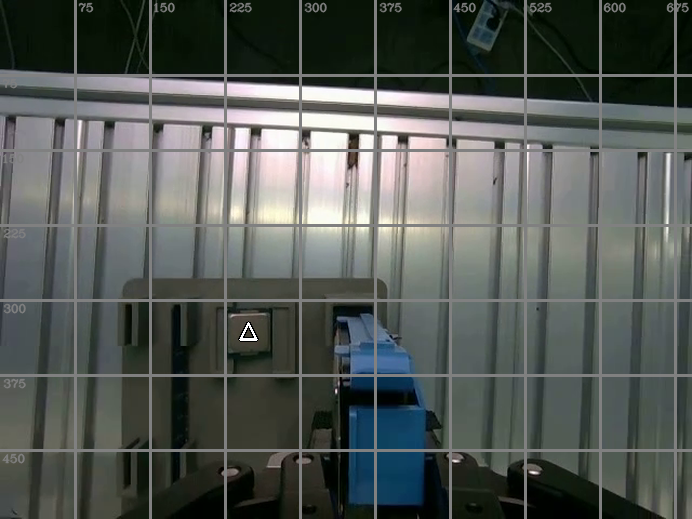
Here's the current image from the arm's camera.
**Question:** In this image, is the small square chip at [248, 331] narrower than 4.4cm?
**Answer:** Yep.

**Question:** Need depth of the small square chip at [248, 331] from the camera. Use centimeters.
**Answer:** 32.7cm.

